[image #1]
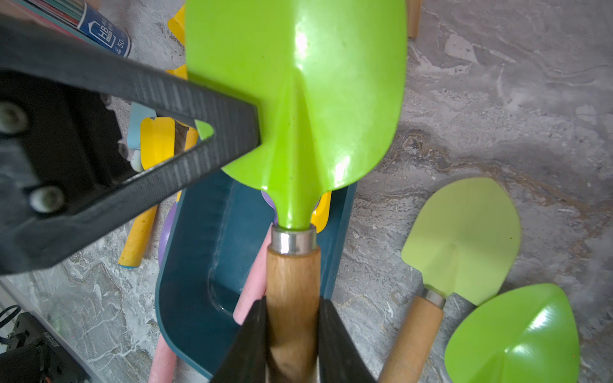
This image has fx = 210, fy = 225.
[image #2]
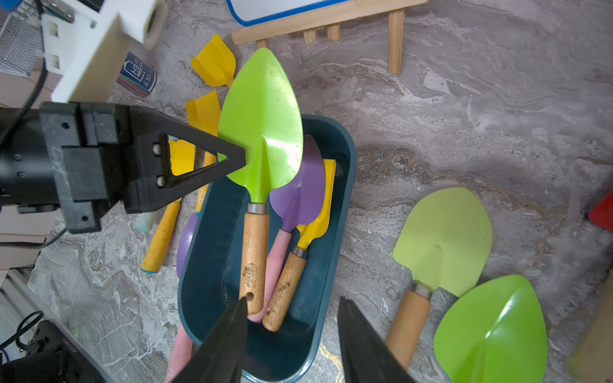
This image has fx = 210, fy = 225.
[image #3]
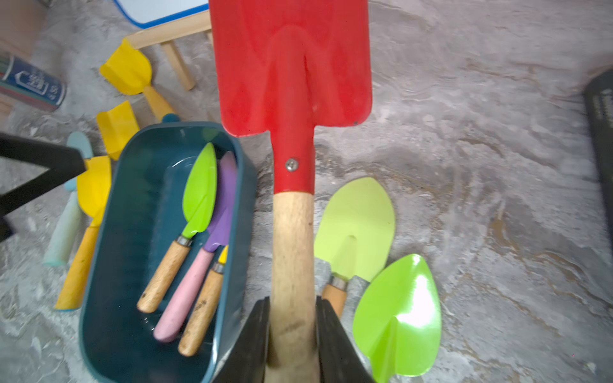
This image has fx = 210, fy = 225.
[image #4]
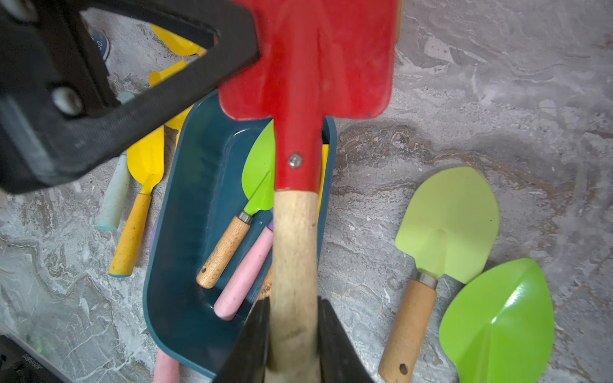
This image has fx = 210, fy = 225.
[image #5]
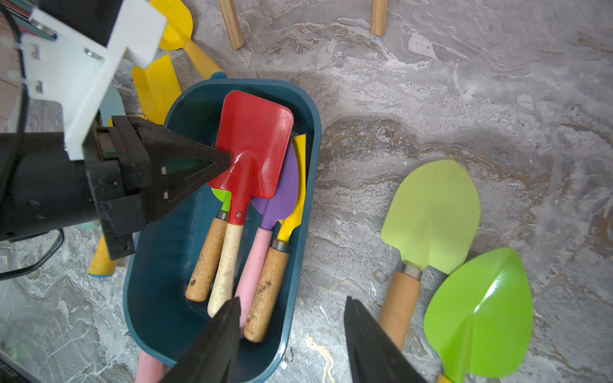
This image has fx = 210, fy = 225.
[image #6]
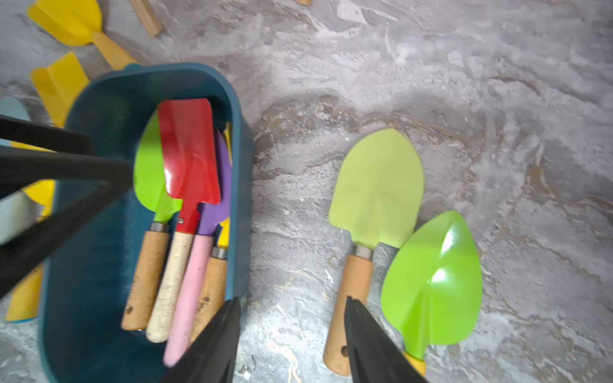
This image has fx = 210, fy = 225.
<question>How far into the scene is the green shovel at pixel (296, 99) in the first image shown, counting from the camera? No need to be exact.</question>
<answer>Around 8 centimetres.</answer>
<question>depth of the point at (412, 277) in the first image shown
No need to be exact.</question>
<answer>Depth: 20 centimetres.</answer>
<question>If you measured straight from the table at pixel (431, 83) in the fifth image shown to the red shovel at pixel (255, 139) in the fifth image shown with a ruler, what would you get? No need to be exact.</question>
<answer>Close to 19 centimetres.</answer>
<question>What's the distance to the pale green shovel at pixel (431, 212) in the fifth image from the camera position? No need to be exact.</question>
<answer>The camera is 21 centimetres from the pale green shovel at pixel (431, 212) in the fifth image.</answer>
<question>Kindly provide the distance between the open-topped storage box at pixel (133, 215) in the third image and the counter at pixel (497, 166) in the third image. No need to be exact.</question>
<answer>roughly 40 centimetres</answer>
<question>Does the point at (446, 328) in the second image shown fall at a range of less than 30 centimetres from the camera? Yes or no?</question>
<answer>yes</answer>
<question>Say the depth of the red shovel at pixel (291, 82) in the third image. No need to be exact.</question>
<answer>9 centimetres.</answer>
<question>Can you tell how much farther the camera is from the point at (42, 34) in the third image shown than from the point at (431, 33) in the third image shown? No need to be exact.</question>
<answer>by 24 centimetres</answer>
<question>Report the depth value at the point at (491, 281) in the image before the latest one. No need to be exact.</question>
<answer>It's 18 centimetres away.</answer>
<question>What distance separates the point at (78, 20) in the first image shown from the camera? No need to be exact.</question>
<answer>Close to 34 centimetres.</answer>
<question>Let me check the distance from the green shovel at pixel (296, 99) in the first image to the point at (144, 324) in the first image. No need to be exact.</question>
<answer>Roughly 36 centimetres in a straight line.</answer>
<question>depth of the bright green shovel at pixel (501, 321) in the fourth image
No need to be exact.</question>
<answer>Estimated at 18 centimetres.</answer>
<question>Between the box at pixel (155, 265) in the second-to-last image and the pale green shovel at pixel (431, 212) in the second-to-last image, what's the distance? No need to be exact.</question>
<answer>roughly 28 centimetres</answer>
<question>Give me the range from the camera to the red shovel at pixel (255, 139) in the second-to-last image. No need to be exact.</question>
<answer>I'd estimate 21 centimetres.</answer>
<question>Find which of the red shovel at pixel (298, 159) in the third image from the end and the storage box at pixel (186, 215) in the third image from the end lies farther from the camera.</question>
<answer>That would be the storage box.</answer>
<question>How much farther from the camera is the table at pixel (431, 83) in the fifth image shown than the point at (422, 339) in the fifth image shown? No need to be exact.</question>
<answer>It's 3 centimetres deeper.</answer>
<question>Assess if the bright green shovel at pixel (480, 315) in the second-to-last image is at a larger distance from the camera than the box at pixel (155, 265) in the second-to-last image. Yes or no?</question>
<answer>no</answer>
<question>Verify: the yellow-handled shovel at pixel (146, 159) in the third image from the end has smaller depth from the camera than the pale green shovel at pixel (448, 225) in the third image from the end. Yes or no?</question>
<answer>no</answer>
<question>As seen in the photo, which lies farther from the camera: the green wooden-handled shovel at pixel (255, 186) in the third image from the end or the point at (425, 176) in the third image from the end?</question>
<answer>The green wooden-handled shovel at pixel (255, 186) in the third image from the end is further away.</answer>
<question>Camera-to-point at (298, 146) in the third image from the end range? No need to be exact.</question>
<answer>Roughly 9 centimetres.</answer>
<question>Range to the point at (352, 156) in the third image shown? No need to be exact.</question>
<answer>25 centimetres.</answer>
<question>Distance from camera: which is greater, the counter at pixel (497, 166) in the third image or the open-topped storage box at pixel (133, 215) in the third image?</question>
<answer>Farther: the open-topped storage box</answer>
